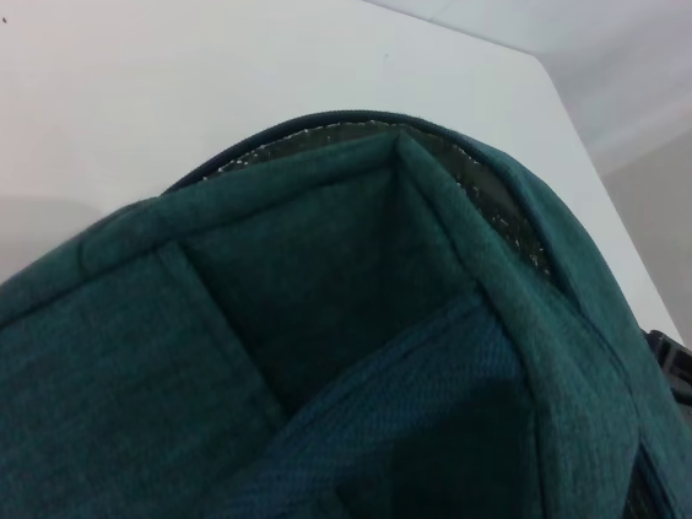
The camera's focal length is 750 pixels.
distance from camera to the point at (519, 97)?
Answer: around 0.717 metres
Is the point at (682, 320) less than 0.82 metres out from the lens?
Answer: no
Could you estimate how far the point at (565, 5) is from the camera?
Answer: around 0.667 metres
When you look at this photo, can you tell me which of the two, the point at (426, 103) or the point at (639, 165), is positioned farther away from the camera that took it?
Answer: the point at (639, 165)
